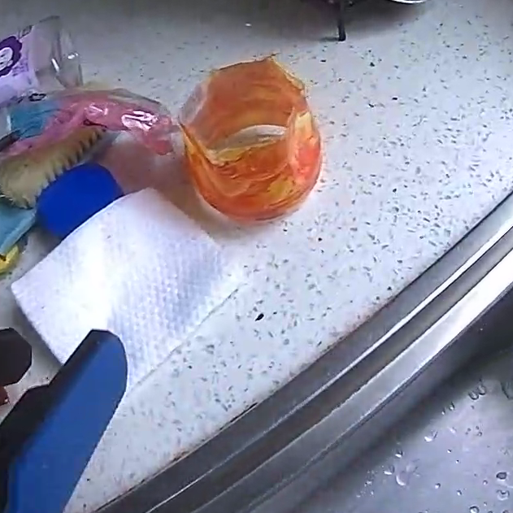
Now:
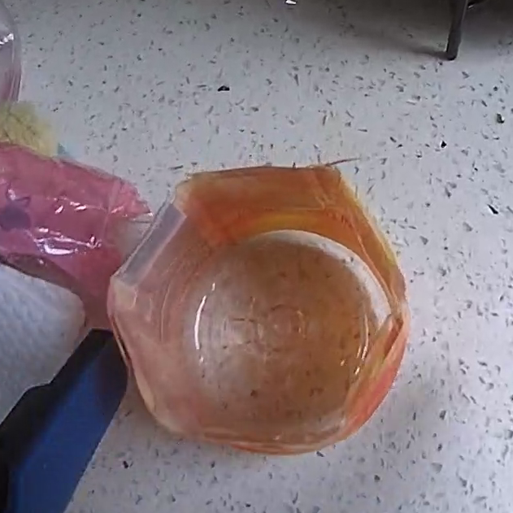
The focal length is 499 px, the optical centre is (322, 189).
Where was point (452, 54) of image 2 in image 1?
[342, 38]
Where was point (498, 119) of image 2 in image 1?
[371, 64]
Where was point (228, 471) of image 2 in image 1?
[233, 249]
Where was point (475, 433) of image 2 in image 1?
[374, 210]
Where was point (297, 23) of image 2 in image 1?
[253, 35]
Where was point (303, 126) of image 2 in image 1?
hidden
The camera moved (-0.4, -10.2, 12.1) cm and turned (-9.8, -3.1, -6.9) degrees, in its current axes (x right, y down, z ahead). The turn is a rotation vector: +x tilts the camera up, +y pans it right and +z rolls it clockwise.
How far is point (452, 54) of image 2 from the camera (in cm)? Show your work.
Match in image 1: (342, 38)
Lens distortion: too large to triangulate
Depth by eye ≈ 18.3 cm
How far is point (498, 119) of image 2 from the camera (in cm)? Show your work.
Match in image 1: (371, 64)
Lens distortion: too large to triangulate
Depth by eye ≈ 17.4 cm
